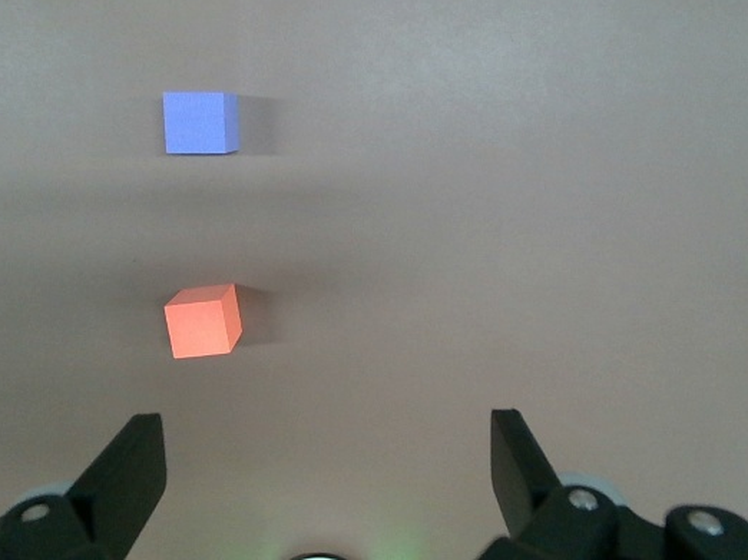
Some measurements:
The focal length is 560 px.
Q1. Quick one: gripper-relative move to the blue block, all three components?
A. right by 0.15m, then up by 0.11m, then forward by 0.40m
B. right by 0.15m, then down by 0.11m, then forward by 0.40m
C. left by 0.15m, then up by 0.11m, then forward by 0.40m
D. left by 0.15m, then down by 0.11m, then forward by 0.40m
A1. C.

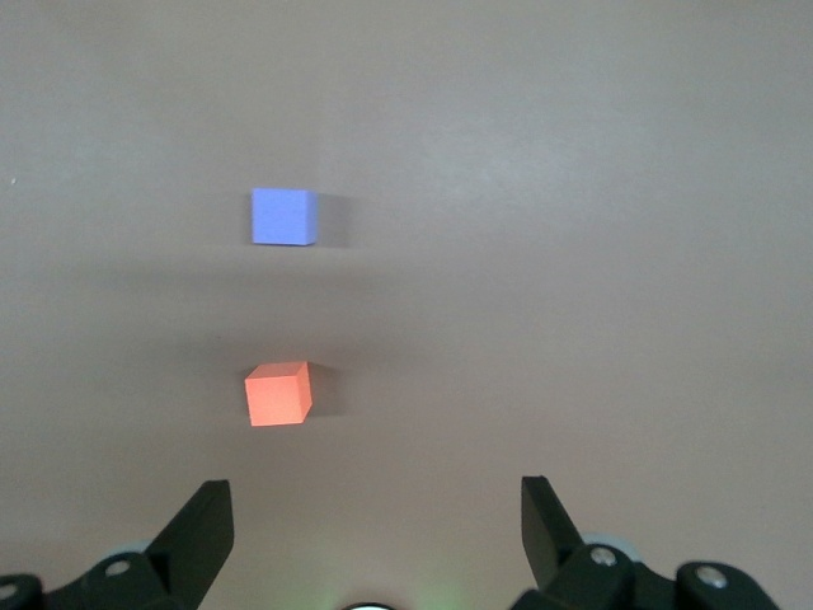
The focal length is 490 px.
Q2. Quick one: gripper-relative move to the blue block, all three components?
A. left by 0.12m, then up by 0.12m, then forward by 0.40m
B. right by 0.12m, then down by 0.12m, then forward by 0.40m
C. right by 0.12m, then up by 0.12m, then forward by 0.40m
D. left by 0.12m, then down by 0.12m, then forward by 0.40m
A2. A.

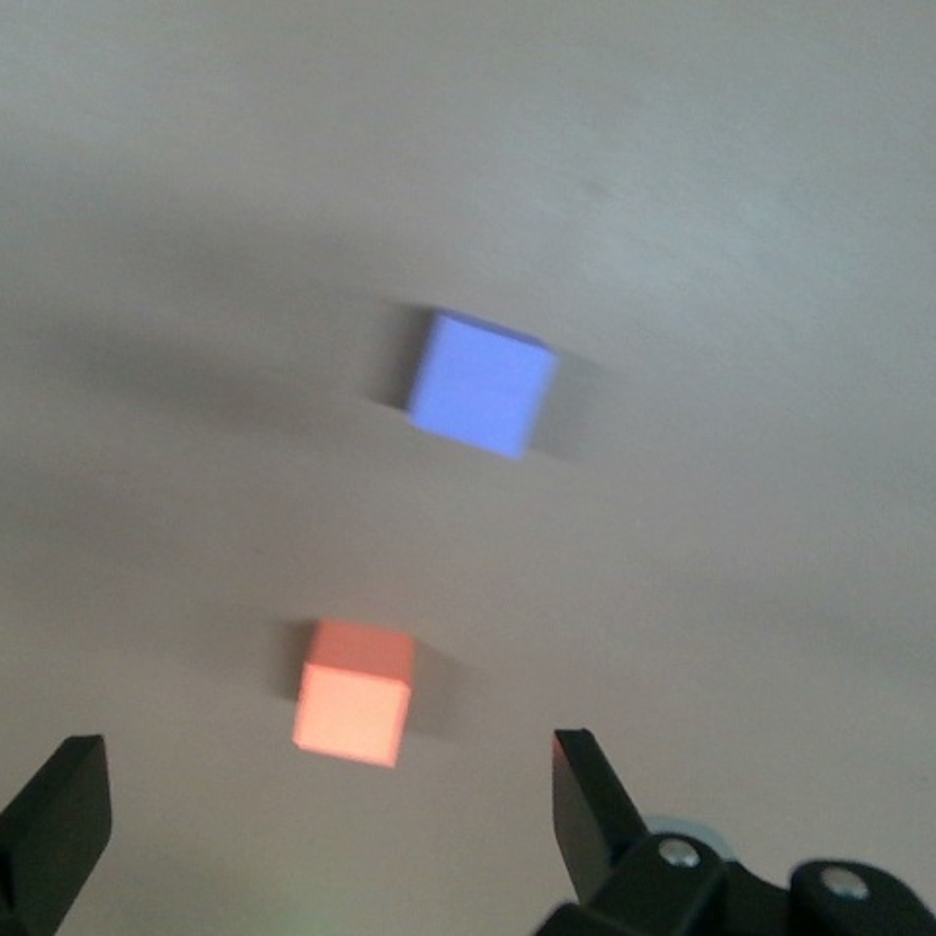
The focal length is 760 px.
Q3. Quick one: gripper-relative move to the blue block, all three components?
A. left by 0.07m, then up by 0.08m, then forward by 0.24m
B. right by 0.07m, then down by 0.08m, then forward by 0.24m
C. right by 0.07m, then up by 0.08m, then forward by 0.24m
D. left by 0.07m, then down by 0.08m, then forward by 0.24m
A3. C.

